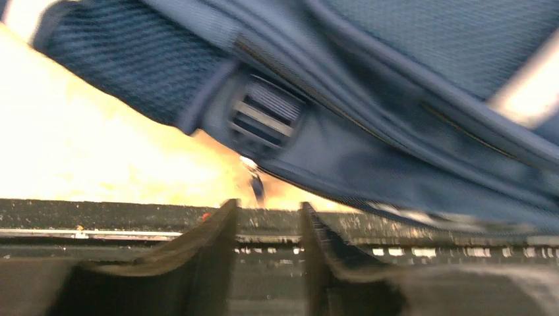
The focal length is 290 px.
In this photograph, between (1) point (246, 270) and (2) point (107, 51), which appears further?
(1) point (246, 270)

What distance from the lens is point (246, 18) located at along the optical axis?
114mm

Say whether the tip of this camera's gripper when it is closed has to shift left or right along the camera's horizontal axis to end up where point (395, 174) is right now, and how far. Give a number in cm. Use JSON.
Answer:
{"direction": "right", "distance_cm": 6.7}

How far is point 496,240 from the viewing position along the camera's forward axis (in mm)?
221

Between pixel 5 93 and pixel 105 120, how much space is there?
0.176ft

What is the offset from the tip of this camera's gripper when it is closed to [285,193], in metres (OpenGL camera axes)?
(0.009, 0.001, -0.046)

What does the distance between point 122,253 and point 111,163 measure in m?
0.062

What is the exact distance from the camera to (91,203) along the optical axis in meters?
0.181

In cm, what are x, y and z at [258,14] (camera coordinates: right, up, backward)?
(-1.0, 5.8, -11.4)

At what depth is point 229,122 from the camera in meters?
0.135

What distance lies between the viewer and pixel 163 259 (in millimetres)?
74

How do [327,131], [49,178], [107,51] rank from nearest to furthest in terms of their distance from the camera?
[107,51] → [327,131] → [49,178]

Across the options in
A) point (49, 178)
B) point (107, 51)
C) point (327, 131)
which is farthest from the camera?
point (49, 178)

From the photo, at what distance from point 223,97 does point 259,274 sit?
0.133 m

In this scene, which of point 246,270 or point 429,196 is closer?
point 429,196

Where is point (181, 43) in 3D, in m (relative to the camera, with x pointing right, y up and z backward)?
(-0.044, 0.049, -0.121)

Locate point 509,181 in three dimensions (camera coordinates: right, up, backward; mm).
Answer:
(111, -11, -137)

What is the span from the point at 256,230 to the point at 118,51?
5.28 inches

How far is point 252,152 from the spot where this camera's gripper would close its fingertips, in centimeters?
2.9

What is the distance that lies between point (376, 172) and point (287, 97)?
0.063 m

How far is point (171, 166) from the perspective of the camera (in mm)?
181

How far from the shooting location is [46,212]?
179 mm

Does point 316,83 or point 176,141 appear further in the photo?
point 176,141

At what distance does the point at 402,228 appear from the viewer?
0.688ft

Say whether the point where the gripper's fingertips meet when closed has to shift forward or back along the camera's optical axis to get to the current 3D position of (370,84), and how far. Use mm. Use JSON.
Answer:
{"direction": "back", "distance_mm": 27}

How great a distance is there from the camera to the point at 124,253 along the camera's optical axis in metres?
0.189
